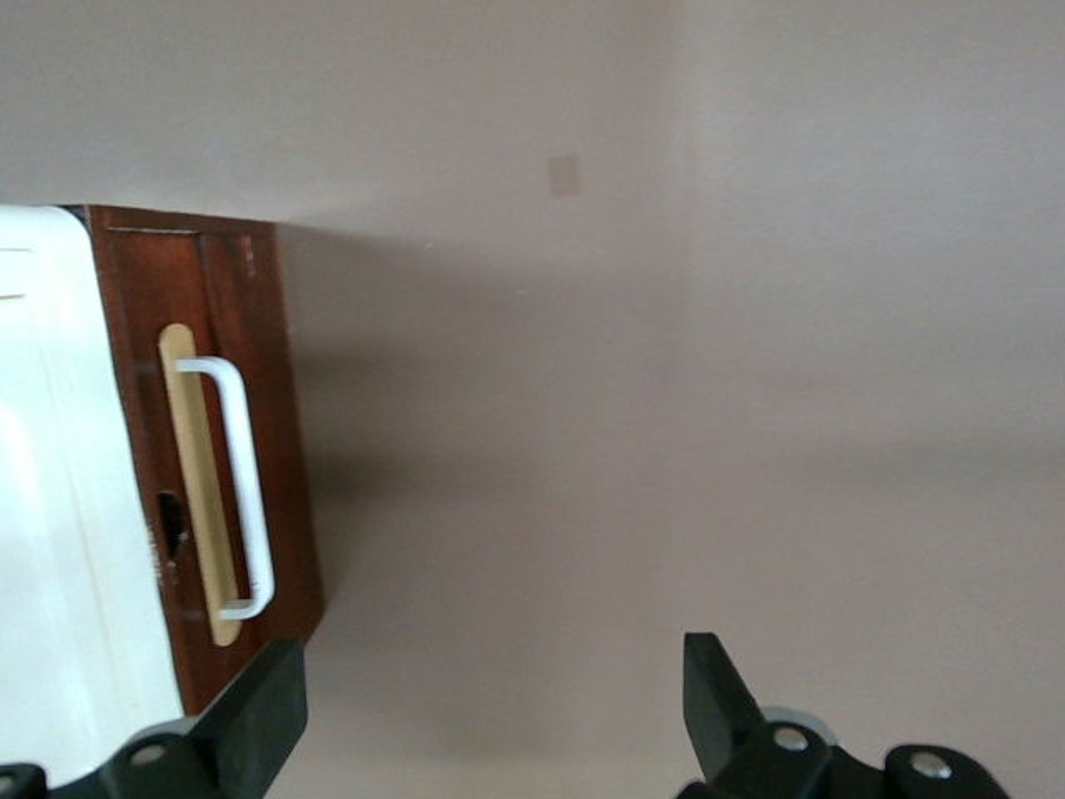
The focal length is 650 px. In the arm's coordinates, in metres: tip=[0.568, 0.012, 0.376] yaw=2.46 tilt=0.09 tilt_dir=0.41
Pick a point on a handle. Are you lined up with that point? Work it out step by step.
Handle: at (243, 483)
Spot straight below the gripper: (539, 358)
Error right in the image ≈ -0.175 m
Error up in the image ≈ -0.046 m
Image right, in the arm's axes = (cos(yaw), sin(yaw)) = (cos(2.46), sin(2.46)) = (-0.777, 0.630)
Image up, in the arm's axes = (-sin(yaw), cos(yaw)) = (-0.630, -0.777)
Move = error right × image right + error up × image up = -0.175 × (-0.777, 0.630) + (-0.046) × (-0.630, -0.777) = (0.165, -0.075) m
Goal = tip + move = (0.568, 0.012) + (0.165, -0.075) = (0.733, -0.063) m
Length of the move = √(0.165² + (-0.075)²) = 0.181 m
Lined up (within 0.02 m)? 0.181 ≥ 0.02, so no
